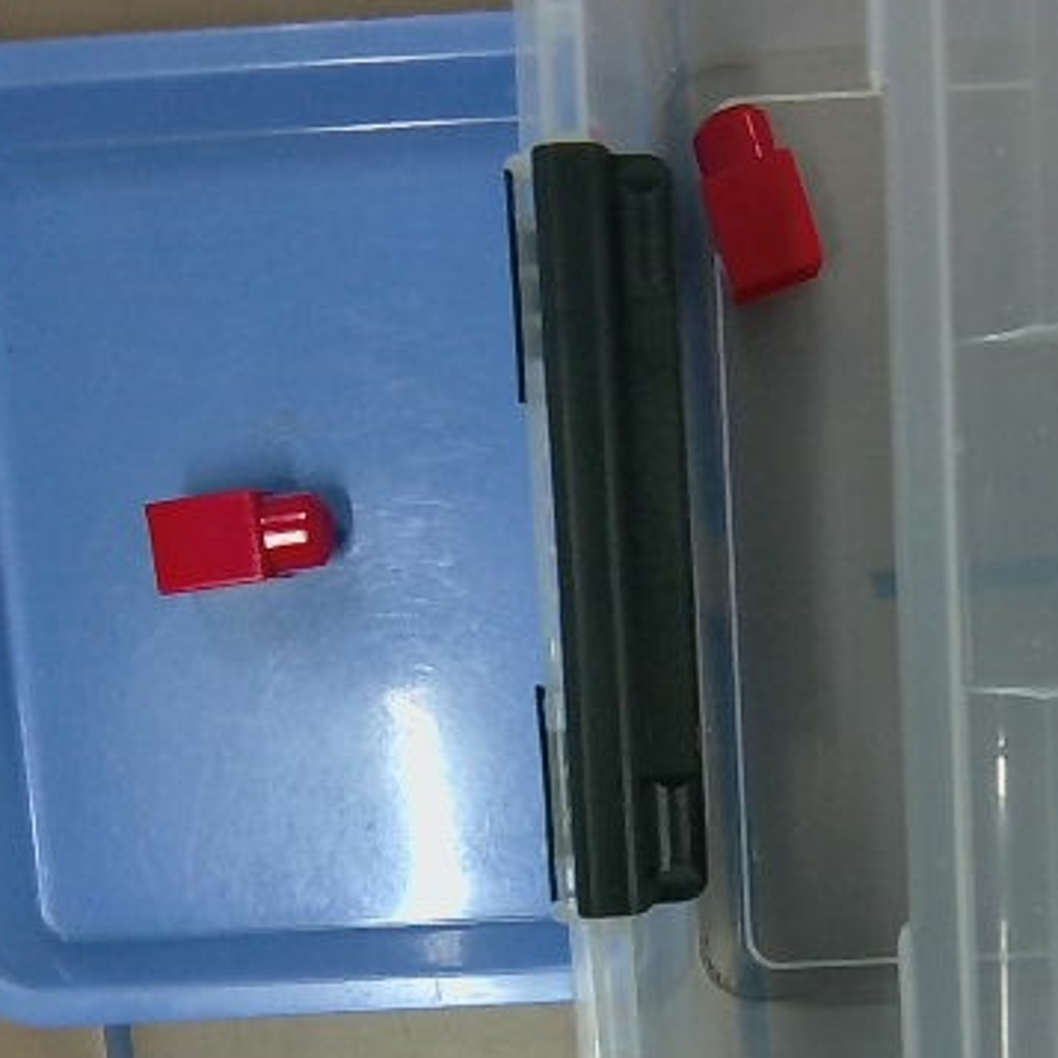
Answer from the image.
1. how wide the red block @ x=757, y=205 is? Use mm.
Looks like 31 mm.
